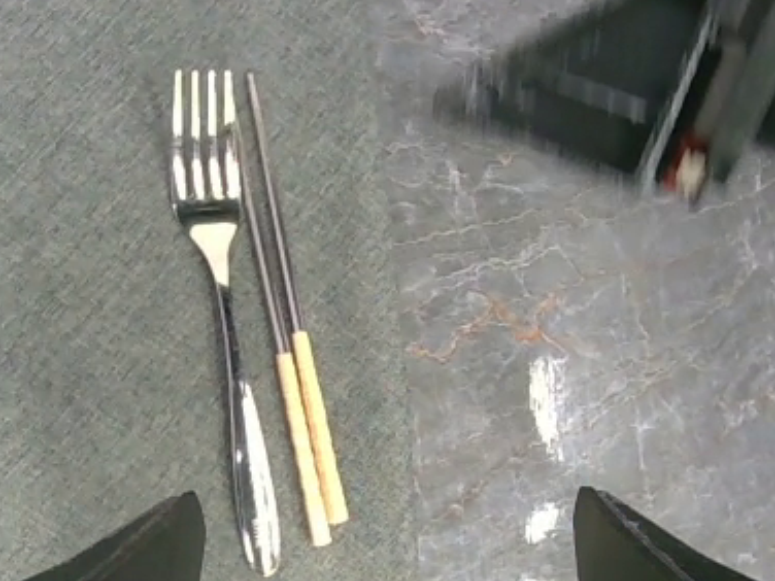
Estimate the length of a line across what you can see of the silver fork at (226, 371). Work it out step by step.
Actual size ~ 18.7 cm
Endpoints: (196, 71), (244, 548)
Size in the image = sqrt((244 - 196)**2 + (548 - 71)**2) = 479 px
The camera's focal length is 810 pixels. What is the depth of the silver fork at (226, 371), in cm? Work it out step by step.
Distance = focal length * actual size / size in the image = 810 * 18.7 / 479 = 31.6 cm
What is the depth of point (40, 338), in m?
0.29
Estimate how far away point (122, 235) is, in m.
0.30
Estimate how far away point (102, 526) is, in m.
0.30
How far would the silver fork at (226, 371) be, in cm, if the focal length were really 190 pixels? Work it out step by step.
Distance = focal length * actual size / size in the image = 190 * 18.7 / 479 = 7.4 cm
